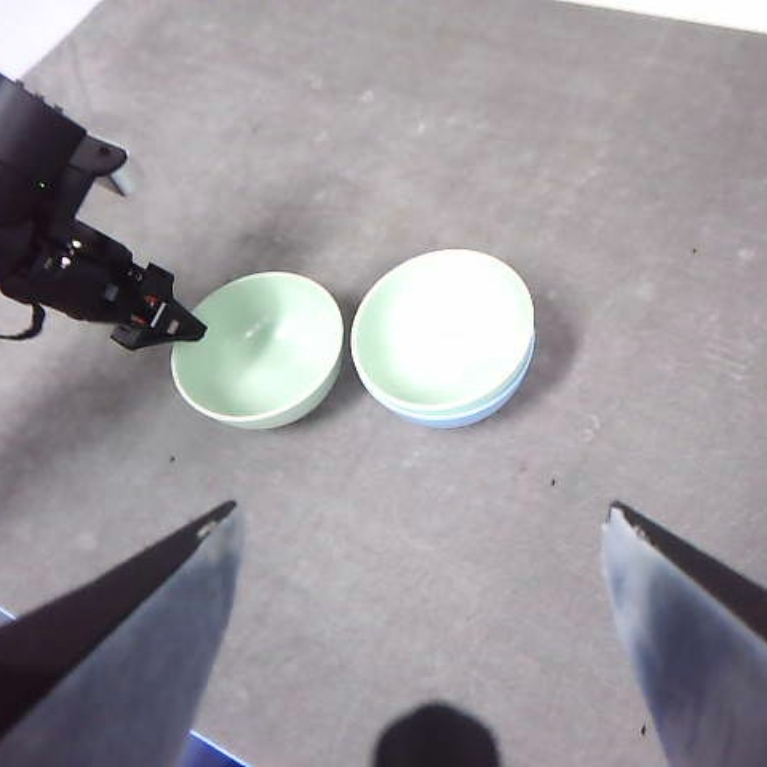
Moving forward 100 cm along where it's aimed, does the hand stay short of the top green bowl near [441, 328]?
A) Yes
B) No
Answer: B
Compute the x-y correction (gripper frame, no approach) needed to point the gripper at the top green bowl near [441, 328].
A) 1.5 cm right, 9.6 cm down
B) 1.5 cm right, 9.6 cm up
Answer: A
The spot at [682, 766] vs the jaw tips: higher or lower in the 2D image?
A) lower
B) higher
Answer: A
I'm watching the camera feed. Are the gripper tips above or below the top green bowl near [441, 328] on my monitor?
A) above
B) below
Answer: B
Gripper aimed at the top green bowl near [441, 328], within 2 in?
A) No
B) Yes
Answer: A
